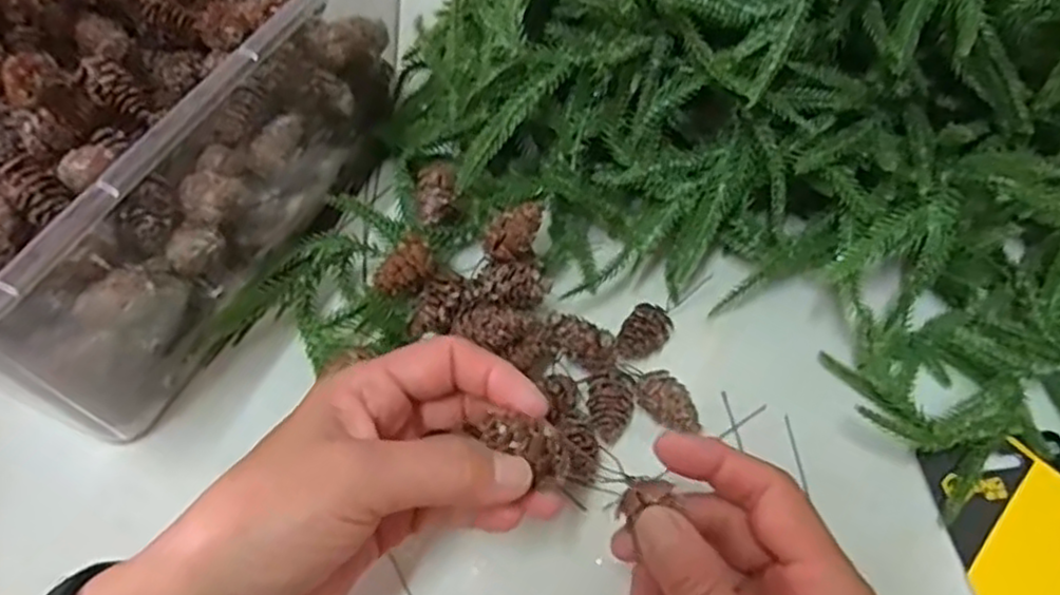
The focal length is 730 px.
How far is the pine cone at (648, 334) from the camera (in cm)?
38.0
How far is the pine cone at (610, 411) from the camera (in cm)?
35.4
